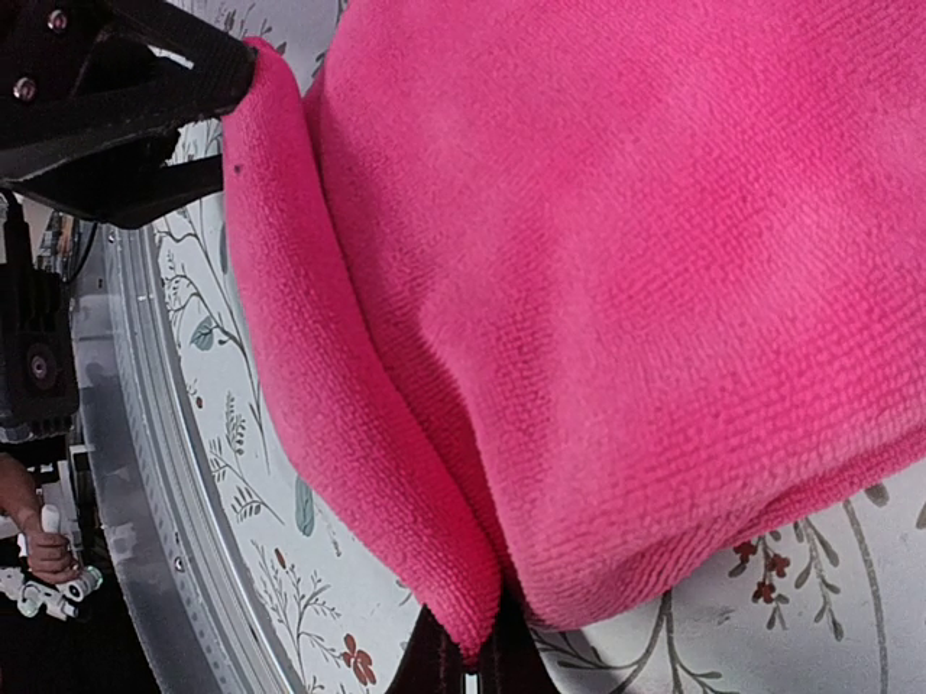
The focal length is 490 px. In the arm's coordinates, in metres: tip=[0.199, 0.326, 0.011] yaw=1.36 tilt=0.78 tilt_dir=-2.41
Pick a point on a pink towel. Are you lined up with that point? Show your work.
Pink towel: at (580, 260)
Where the gripper would land if lowered straight down: (494, 581)
Error right in the picture ≈ 0.028 m
Error up in the picture ≈ 0.063 m
Picture right, in the arm's axes = (cos(yaw), sin(yaw)) = (cos(1.36), sin(1.36)) = (0.209, 0.978)
Picture up, in the arm's axes = (-sin(yaw), cos(yaw)) = (-0.978, 0.209)
Move = error right × picture right + error up × picture up = 0.028 × (0.209, 0.978) + 0.063 × (-0.978, 0.209) = (-0.056, 0.041) m
New position = tip + move = (0.199, 0.326) + (-0.056, 0.041) = (0.143, 0.367) m
Length of the move = √((-0.056)² + 0.041²) = 0.069 m
Lined up (within 0.02 m)? 0.069 ≥ 0.02, so no
